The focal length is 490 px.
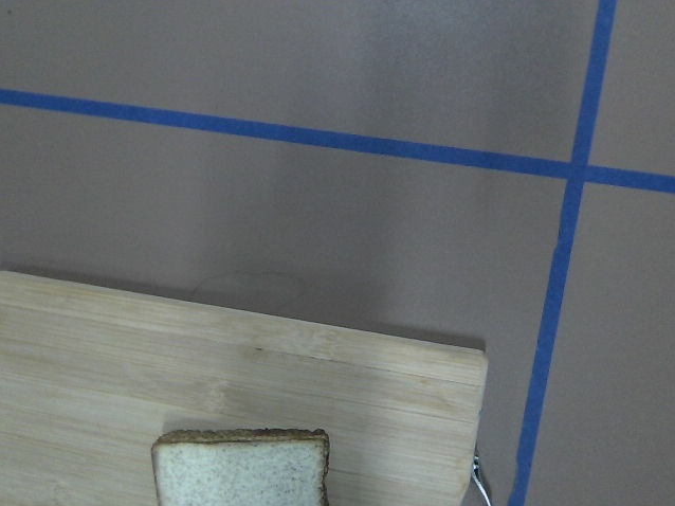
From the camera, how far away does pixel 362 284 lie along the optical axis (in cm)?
31.3

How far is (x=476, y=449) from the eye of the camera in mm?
310

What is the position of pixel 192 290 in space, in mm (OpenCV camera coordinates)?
(-97, 25, 326)

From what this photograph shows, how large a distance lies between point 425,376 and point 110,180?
242 millimetres

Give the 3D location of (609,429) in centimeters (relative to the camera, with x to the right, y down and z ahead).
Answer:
(16.8, 10.9, 30.1)

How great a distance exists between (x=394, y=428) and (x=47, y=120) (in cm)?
30.5

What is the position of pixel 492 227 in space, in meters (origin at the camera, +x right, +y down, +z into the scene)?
(0.096, -0.016, 0.302)

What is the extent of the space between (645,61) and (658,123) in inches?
1.46

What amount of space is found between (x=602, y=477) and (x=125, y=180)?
1.184 feet

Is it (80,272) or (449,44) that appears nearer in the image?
(449,44)

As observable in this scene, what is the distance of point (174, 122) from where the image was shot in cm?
32.1

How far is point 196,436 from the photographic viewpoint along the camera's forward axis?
30.0 cm

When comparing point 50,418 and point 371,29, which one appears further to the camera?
point 50,418

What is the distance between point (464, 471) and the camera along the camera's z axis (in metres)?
0.295

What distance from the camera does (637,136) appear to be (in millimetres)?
290

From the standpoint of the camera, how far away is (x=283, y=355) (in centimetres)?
30.4

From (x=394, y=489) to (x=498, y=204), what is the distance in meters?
0.186

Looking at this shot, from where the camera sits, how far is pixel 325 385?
302 mm

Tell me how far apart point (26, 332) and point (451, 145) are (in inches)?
11.83

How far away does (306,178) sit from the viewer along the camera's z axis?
0.314 m
